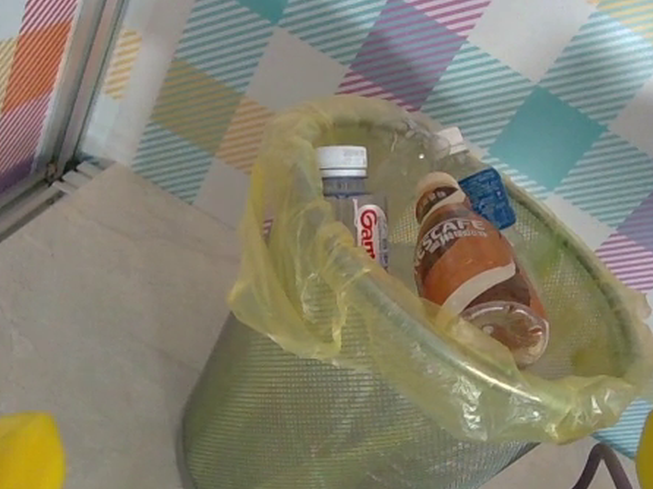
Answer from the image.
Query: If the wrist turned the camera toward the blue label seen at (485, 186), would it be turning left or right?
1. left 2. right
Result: 2
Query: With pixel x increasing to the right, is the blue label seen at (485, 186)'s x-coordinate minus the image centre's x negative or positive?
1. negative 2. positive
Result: 2
